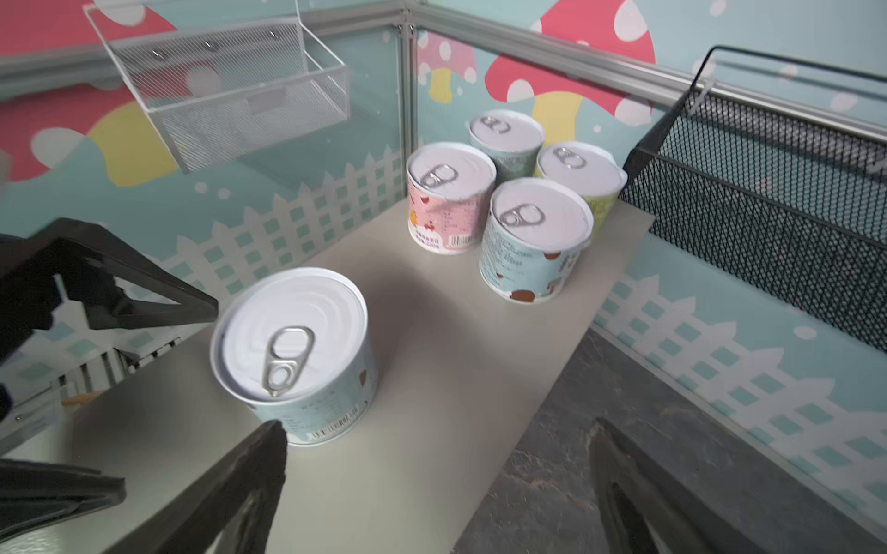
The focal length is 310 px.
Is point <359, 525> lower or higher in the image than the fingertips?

lower

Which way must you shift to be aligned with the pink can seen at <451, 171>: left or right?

right

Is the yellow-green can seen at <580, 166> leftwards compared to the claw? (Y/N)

N

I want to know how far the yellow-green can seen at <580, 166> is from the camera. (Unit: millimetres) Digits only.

270

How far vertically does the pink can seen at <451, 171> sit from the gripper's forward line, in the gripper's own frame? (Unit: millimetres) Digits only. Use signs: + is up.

35

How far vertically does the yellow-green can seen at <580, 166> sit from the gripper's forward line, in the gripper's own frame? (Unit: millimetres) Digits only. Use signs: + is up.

37

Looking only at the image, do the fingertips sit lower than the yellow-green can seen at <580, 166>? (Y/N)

Y

